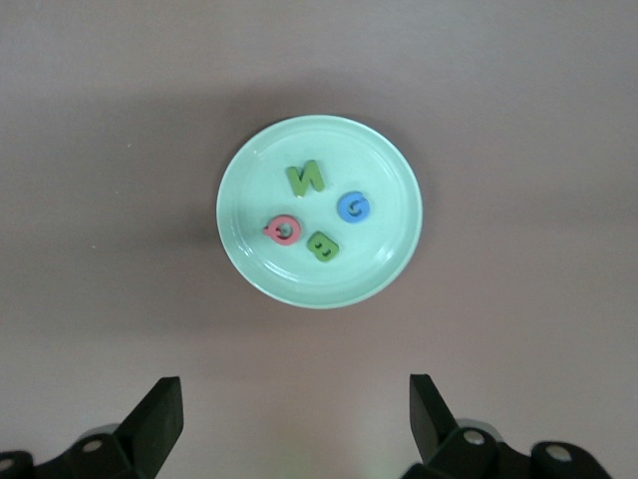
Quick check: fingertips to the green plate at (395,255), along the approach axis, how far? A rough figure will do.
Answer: 24 cm
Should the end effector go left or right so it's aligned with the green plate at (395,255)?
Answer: Right
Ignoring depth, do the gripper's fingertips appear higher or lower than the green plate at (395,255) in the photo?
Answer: Lower
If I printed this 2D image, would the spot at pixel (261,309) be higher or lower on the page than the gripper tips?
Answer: Higher
